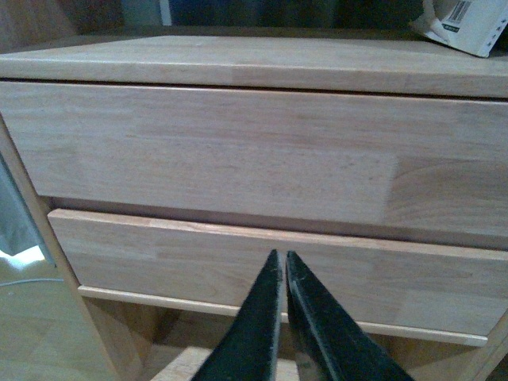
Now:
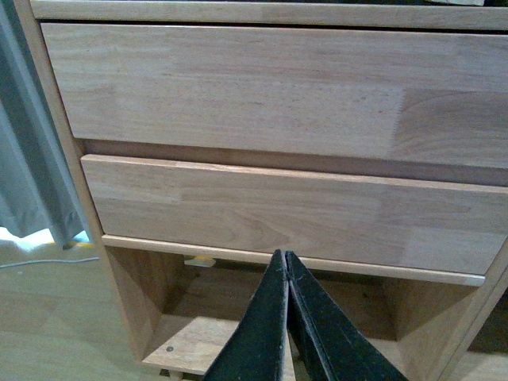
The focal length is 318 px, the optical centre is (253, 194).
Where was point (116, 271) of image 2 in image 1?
[96, 318]
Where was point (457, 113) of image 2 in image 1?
[457, 182]
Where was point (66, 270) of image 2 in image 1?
[57, 289]
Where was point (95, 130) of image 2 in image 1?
[60, 188]
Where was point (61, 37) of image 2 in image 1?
[13, 96]
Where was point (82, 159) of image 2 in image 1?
[49, 215]
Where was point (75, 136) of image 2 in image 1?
[38, 193]
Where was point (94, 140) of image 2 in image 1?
[60, 198]
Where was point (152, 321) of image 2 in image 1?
[140, 355]
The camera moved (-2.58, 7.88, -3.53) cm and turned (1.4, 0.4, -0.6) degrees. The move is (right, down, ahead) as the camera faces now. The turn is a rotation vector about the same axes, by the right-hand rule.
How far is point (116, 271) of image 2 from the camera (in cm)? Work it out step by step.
Same point in image 1: (96, 318)
Lens distortion: small
Corrected for the turn = (96, 318) rotated by (-1.4, -0.4, 0.6) degrees = (90, 326)
Disparity in y = 326 - 271 = 55 px
Pixels from centre = 326 - 194 = 132 px
Depth = (focal length * move down - pixels from centre * move ahead) / disparity = (318 * 7.88 - 132 * (-3.53)) / 55 = (2505.84 - (-465.96)) / 55 = 2971.8 / 55 = 54.0 cm
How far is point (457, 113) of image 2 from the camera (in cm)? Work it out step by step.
Same point in image 1: (457, 182)
Lens distortion: small
Corrected for the turn = (457, 182) rotated by (-1.4, -0.4, 0.6) degrees = (454, 192)
Disparity in y = 192 - 113 = 79 px
Pixels from centre = 192 - 194 = -2 px
Depth = (focal length * move down - pixels from centre * move ahead) / disparity = (318 * 7.88 - (-2) * (-3.53)) / 79 = (2505.84 - 7.06) / 79 = 2498.78 / 79 = 31.6 cm
